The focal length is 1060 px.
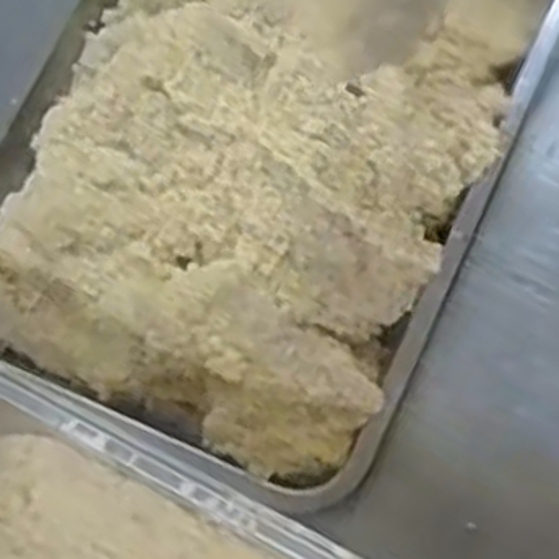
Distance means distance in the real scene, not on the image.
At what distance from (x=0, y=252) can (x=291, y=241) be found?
6.71 inches

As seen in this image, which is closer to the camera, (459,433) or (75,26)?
(459,433)

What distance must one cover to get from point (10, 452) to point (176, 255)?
150mm

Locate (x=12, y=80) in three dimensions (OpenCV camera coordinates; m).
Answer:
(-0.178, -0.133, 0.730)

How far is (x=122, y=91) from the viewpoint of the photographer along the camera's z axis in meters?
0.626

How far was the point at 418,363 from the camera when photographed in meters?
0.640

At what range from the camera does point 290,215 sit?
59.0 centimetres

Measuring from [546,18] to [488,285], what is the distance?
0.180 metres

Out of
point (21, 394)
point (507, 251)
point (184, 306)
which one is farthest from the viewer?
point (507, 251)

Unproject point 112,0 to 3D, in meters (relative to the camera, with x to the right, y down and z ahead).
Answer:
(-0.109, -0.183, 0.709)

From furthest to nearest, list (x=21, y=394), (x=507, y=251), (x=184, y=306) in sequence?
1. (x=507, y=251)
2. (x=184, y=306)
3. (x=21, y=394)

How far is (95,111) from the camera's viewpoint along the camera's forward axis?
627 millimetres

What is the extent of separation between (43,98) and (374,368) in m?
0.277

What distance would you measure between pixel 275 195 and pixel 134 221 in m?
0.088

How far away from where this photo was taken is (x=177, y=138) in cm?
62.3

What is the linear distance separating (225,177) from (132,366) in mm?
117

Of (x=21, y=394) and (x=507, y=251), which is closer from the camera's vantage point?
(x=21, y=394)

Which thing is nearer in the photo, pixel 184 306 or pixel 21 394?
pixel 21 394

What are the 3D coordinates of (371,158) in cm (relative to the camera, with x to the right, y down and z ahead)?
(5.1, -6.7, 58.6)

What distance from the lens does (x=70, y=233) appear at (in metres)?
0.618

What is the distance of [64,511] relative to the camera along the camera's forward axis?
61.2 cm

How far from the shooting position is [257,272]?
59.1 centimetres

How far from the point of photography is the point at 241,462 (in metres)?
0.595
